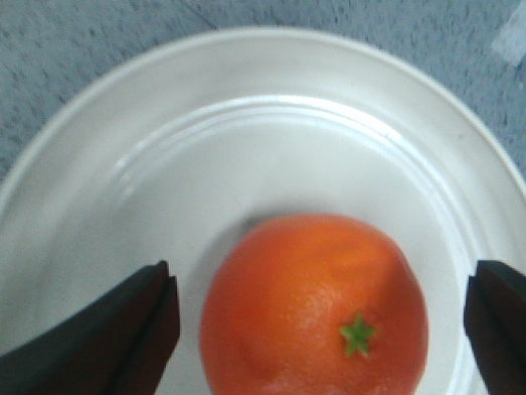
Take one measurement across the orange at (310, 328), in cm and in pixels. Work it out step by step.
Real size ≈ 6.7 cm
Opposite edges: (201, 328), (427, 328)
Size in the image = 427 - 201 = 226 px
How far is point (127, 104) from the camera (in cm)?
17.0
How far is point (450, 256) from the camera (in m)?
0.21
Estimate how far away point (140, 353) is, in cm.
9.3
